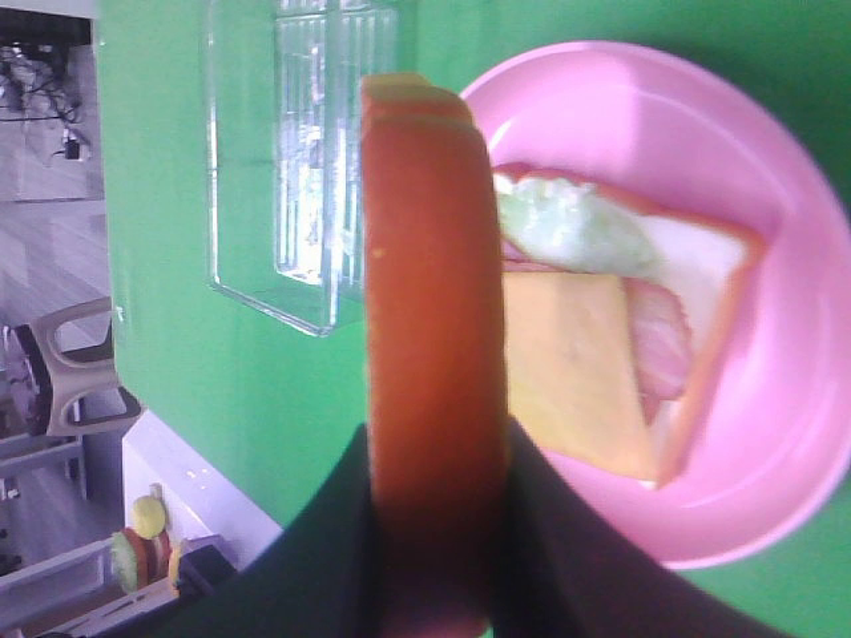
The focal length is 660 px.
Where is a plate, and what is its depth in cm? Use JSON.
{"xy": [628, 116], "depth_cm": 26.6}
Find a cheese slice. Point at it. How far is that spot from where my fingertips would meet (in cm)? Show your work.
Where the fingertips would meet: pixel (426, 468), depth ~ 12.0 cm
Cheese slice: pixel (575, 402), depth ~ 27.0 cm
Forward = object depth - fingertip depth = 27.0 - 12.0 = 15.0 cm
Right of the fingertips ~ 6.0 cm
Down from the fingertips ~ 1.2 cm
Distance = sqrt(forward**2 + right**2 + down**2) = sqrt(15.0**2 + 6.0**2 + 1.2**2) = 16.2 cm
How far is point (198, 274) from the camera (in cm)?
55.9
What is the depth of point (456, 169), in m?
0.086
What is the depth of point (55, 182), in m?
2.955
